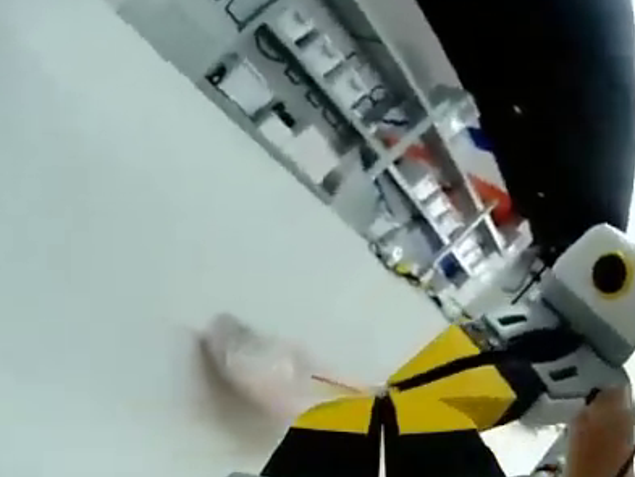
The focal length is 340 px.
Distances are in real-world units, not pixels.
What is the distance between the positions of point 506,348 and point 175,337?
0.174 m

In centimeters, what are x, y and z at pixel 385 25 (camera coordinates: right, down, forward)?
(56.4, -206.6, 280.4)

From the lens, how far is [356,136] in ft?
10.803

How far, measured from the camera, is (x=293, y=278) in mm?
381

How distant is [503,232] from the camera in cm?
472.6

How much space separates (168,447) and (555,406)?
175 millimetres

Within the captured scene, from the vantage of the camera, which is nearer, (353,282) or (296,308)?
(296,308)

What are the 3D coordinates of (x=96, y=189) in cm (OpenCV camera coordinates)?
(-15.0, -3.2, 19.2)

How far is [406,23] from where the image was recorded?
2.865 metres

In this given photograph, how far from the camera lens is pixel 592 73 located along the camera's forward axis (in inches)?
72.49

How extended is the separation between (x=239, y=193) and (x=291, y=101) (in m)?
2.785

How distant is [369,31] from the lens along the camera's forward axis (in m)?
2.406

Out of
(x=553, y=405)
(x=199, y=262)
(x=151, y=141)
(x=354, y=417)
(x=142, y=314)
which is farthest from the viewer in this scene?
(x=151, y=141)

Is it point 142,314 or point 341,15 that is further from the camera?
point 341,15

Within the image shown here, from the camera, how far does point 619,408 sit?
15.5 cm

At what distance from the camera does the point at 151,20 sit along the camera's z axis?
2043 millimetres

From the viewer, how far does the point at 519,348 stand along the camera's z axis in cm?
15.3

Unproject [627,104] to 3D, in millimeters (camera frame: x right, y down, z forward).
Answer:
(2382, -1115, 1710)

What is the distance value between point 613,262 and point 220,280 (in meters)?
0.265

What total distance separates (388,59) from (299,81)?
82.1 cm

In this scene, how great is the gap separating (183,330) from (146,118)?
1.037 ft

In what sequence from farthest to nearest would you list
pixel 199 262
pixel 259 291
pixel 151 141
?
pixel 151 141
pixel 259 291
pixel 199 262

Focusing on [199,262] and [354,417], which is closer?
[354,417]
